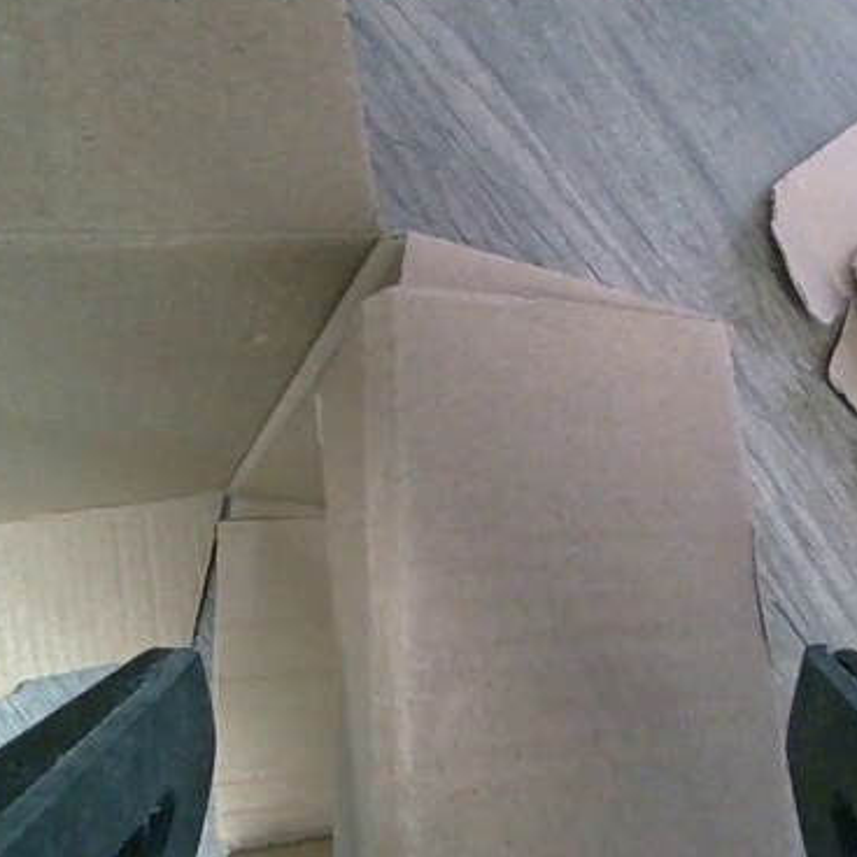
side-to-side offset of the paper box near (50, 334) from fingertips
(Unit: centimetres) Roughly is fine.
Just about 6 cm to the left.
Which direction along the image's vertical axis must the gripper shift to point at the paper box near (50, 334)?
Up, in the image.
